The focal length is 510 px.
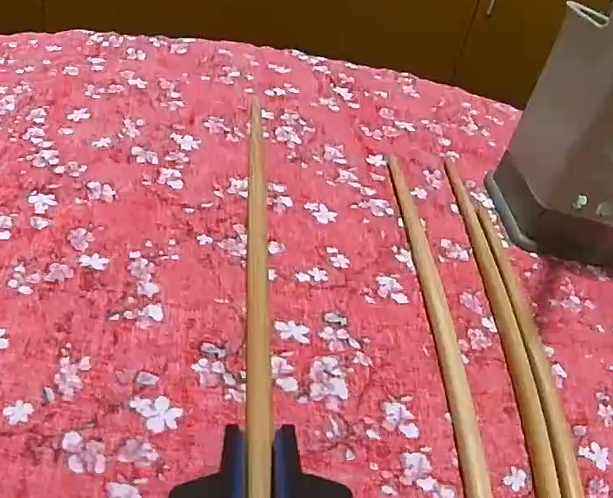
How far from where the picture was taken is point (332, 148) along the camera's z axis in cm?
24.0

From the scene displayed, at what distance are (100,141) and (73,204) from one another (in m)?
0.046

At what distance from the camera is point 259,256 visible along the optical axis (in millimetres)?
172

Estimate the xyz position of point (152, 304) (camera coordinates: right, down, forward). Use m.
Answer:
(-0.048, 0.017, 0.151)

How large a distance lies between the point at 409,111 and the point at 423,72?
119.9cm

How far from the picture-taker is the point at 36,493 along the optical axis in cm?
10.1

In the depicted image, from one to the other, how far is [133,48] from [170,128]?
10.1cm

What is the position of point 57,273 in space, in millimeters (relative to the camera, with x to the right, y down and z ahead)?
(-81, 6, 152)

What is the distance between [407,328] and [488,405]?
3.8 cm

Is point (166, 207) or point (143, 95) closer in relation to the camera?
point (166, 207)

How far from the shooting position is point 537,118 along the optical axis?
211mm

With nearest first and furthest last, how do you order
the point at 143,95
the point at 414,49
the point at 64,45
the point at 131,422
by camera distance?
1. the point at 131,422
2. the point at 143,95
3. the point at 64,45
4. the point at 414,49

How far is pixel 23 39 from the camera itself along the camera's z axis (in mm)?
281

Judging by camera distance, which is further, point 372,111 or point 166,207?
point 372,111

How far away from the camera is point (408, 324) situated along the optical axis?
0.170m

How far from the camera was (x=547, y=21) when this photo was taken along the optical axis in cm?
124.9

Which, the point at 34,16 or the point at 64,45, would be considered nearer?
the point at 64,45

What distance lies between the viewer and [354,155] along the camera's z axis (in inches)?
9.42

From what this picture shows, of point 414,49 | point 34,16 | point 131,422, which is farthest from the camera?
point 414,49

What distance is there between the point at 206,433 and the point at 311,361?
4.0cm

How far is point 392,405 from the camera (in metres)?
0.144

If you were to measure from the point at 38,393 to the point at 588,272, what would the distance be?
238mm

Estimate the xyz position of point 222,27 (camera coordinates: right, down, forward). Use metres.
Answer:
(-0.205, -0.588, 1.230)
